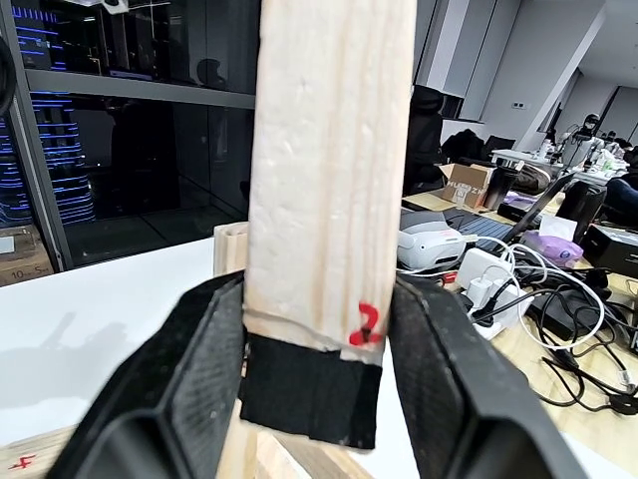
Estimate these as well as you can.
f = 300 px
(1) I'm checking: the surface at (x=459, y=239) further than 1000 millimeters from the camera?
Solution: no
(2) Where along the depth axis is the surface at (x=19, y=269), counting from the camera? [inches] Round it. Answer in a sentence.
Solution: The camera sees the surface at (x=19, y=269) at a depth of 42 inches.
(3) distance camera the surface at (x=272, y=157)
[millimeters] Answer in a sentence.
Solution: The camera is separated from the surface at (x=272, y=157) by 80 millimeters.
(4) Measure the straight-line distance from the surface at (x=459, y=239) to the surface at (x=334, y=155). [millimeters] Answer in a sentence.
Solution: The direct distance between the surface at (x=459, y=239) and the surface at (x=334, y=155) works out to 593 millimeters.
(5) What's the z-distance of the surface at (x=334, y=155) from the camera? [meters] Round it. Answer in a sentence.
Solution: Relative to the camera, the surface at (x=334, y=155) sits at a depth of 0.08 meters.
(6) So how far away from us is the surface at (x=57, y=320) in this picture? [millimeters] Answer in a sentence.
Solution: From where the picture was taken, the surface at (x=57, y=320) is about 399 millimeters away.
